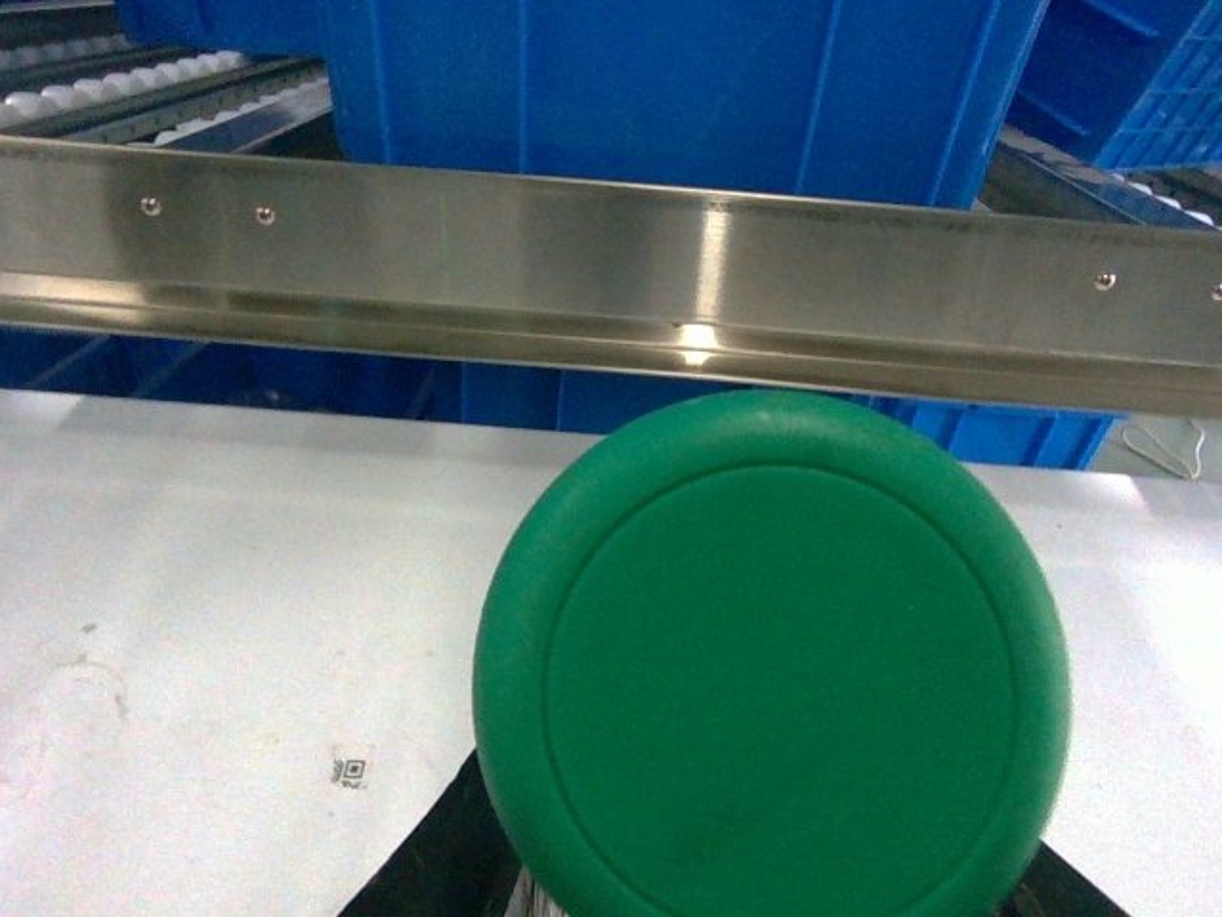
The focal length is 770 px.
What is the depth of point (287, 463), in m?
0.455
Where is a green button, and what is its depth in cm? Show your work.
Location: (770, 654)
Opposite edges: (476, 653), (1066, 653)
Size in the image = 1066 - 476 = 590 px
Actual size ≈ 5.1 cm
Distance = focal length × actual size / size in the image = 770 × 5.1 / 590 = 6.7 cm
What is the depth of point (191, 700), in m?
0.345
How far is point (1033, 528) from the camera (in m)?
0.465
